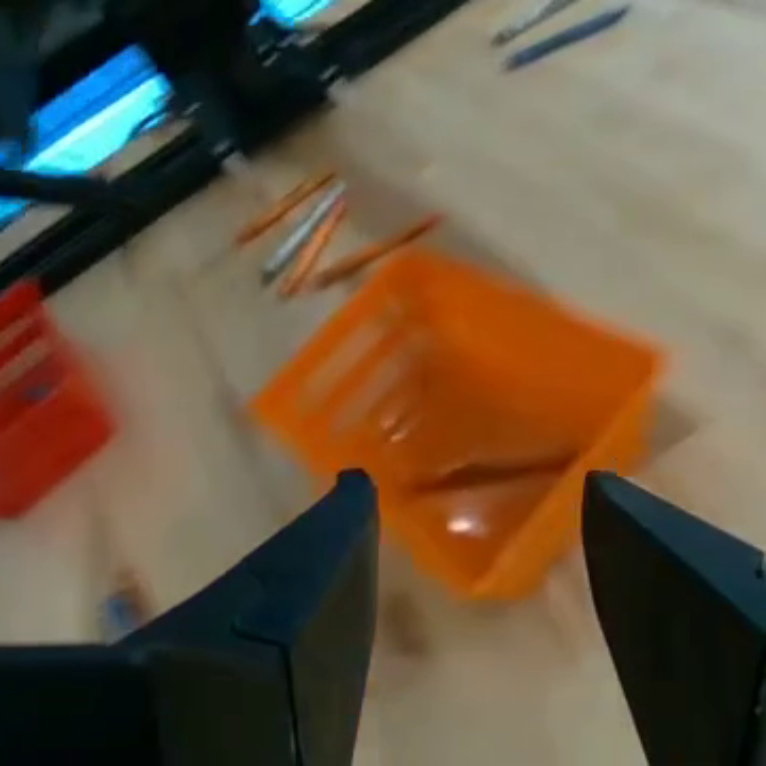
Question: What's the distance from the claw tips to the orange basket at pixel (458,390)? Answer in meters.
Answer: 0.238 meters

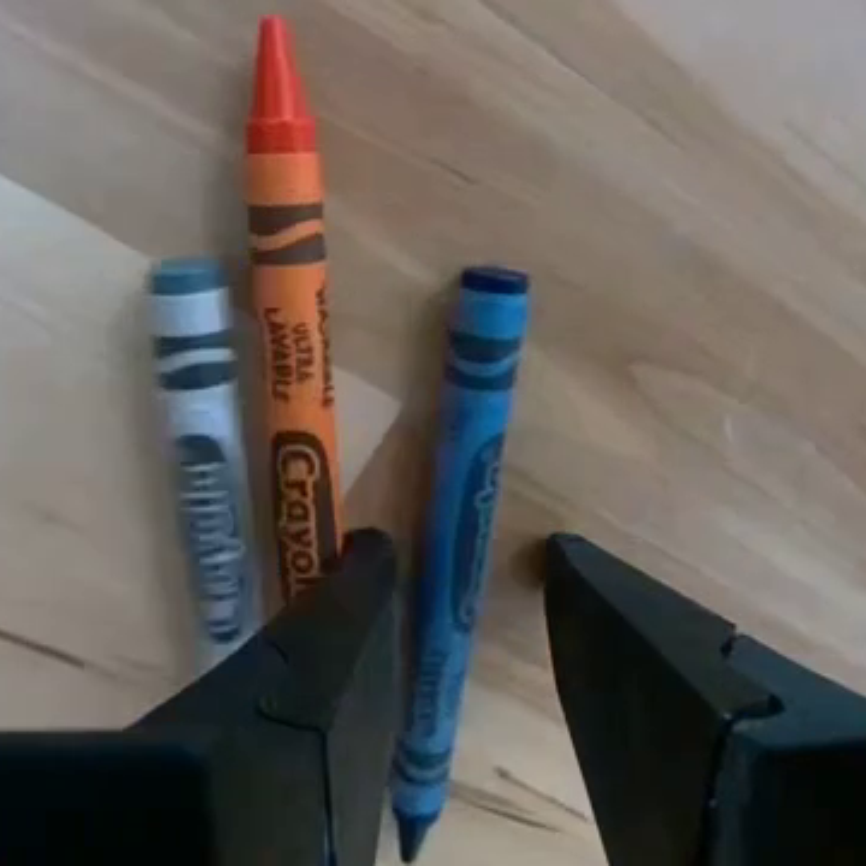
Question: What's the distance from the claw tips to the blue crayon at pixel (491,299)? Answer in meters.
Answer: 0.039 meters

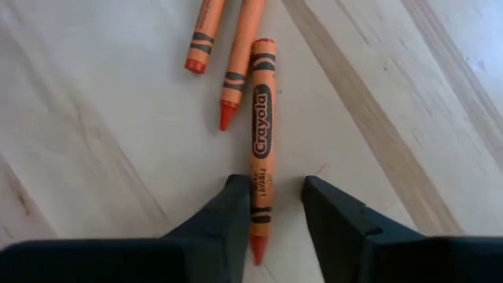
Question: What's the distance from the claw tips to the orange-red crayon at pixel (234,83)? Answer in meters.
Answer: 0.046 meters

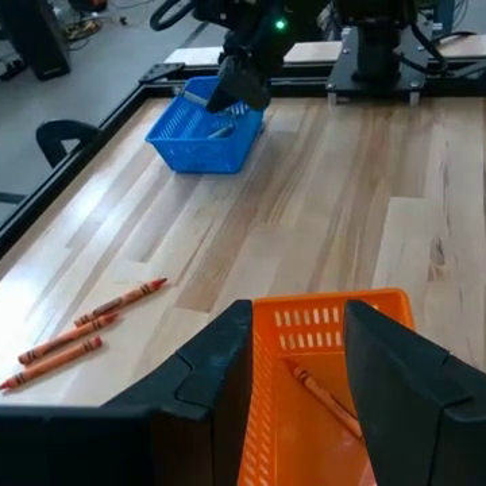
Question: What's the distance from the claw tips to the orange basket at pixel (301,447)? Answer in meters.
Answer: 0.216 meters

